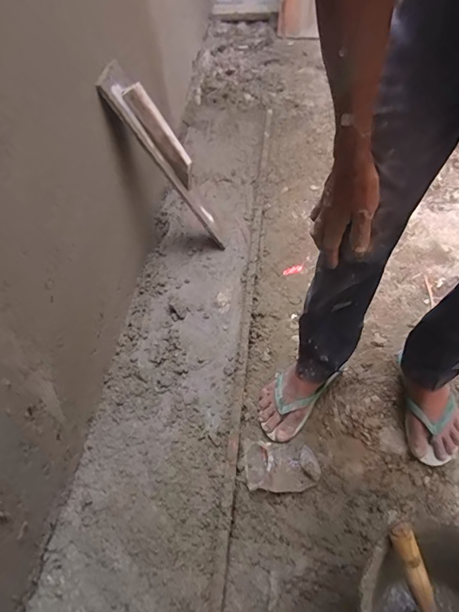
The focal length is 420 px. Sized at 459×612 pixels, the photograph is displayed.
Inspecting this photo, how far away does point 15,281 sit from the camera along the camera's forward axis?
2.062 ft

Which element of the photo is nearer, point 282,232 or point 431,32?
point 431,32

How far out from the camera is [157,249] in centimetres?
121.1

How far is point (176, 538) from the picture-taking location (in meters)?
0.755

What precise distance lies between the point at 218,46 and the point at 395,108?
78.29 inches

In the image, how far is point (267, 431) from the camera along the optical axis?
0.933 metres

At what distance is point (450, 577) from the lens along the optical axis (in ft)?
2.223

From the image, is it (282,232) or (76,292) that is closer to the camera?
(76,292)

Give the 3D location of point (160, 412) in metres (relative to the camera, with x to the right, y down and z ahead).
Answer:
(-0.151, 0.233, 0.914)

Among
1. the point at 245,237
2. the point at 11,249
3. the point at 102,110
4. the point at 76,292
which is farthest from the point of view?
the point at 245,237

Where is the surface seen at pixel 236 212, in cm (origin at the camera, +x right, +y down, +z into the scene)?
(2.2, -29.9, 132.9)

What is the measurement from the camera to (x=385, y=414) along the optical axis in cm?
95.8

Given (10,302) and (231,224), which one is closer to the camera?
(10,302)

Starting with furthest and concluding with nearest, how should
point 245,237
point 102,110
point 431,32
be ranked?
1. point 245,237
2. point 102,110
3. point 431,32

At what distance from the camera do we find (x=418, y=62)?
1.571ft

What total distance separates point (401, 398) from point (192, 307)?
0.557 metres

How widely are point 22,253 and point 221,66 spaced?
71.19 inches

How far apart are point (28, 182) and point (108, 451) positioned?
0.533 meters

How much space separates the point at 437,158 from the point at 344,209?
136 mm

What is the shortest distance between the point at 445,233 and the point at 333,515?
876 millimetres

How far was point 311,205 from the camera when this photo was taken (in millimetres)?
1389

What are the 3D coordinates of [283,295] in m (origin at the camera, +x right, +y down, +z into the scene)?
(0.153, -0.030, 1.177)

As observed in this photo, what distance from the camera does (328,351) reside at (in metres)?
0.886
